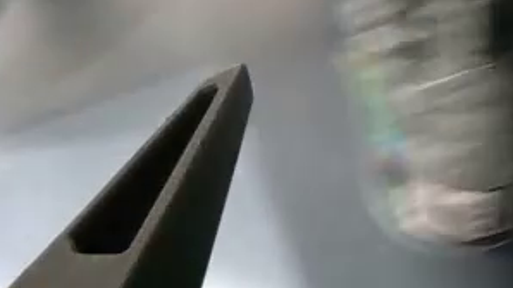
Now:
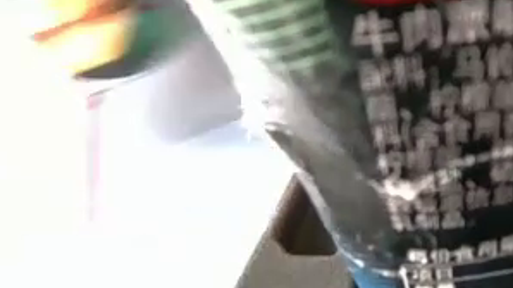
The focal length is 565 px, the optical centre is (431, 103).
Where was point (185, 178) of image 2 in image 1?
[1, 157]
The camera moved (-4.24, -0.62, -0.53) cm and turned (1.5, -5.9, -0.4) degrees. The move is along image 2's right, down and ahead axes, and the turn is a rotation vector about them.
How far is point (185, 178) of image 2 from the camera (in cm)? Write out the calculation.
Match in image 1: (1, 157)
Lens distortion: small
Corrected for the turn = (1, 157) rotated by (-1.5, 5.9, 0.4) degrees = (85, 165)
Parallax in x = 85 - 185 = -100 px
Pixels from centre = 85 - 431 = -346 px
Depth = (focal length × move right - pixels from centre × move ahead) / parallax = (565 × (-4.24) - (-346) × (-0.53)) / (-100) = (-2395.6 - 183.38) / (-100) = -2578.98 / (-100) = 25.8 cm
